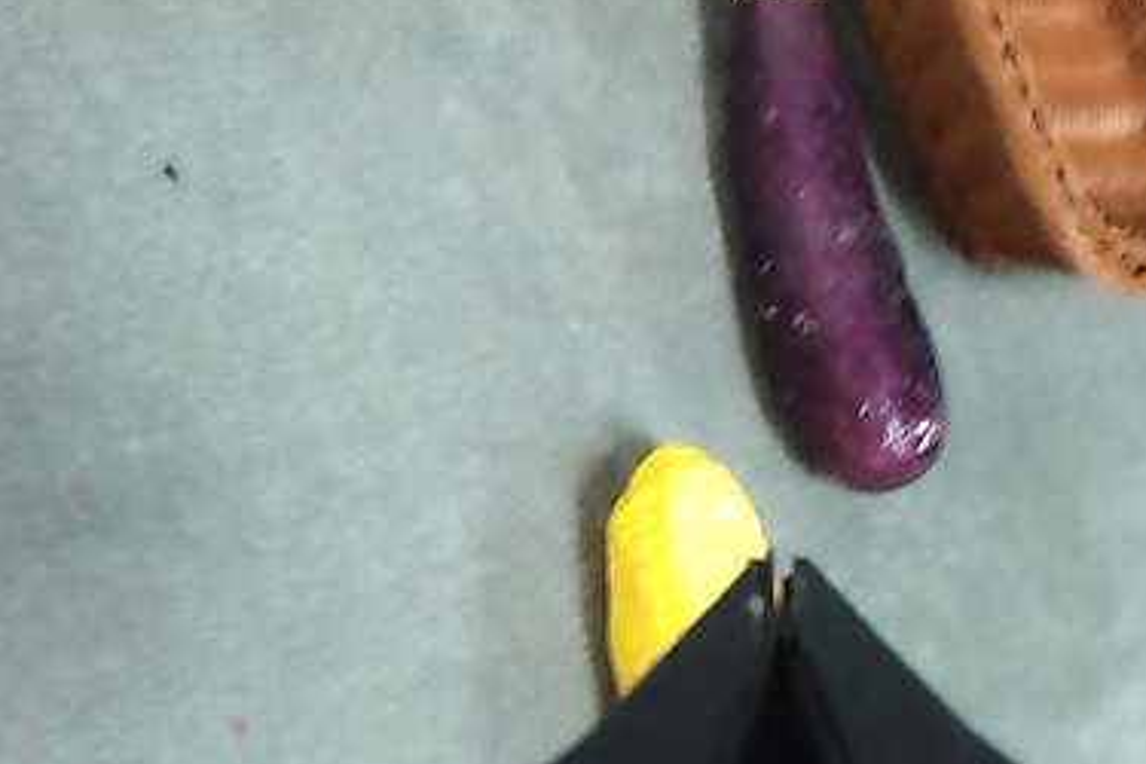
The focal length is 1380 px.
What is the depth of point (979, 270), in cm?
44.0
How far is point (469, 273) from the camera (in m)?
0.317
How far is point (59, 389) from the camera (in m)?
0.252
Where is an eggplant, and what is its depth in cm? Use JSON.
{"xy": [832, 310], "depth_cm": 34.8}
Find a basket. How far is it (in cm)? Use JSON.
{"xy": [1110, 96], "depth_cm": 51.4}
